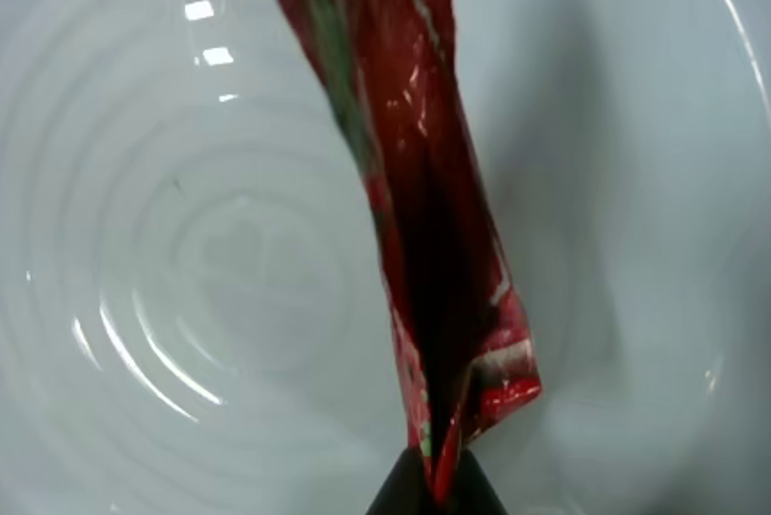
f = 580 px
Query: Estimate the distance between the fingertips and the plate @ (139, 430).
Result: Roughly 5.4 cm
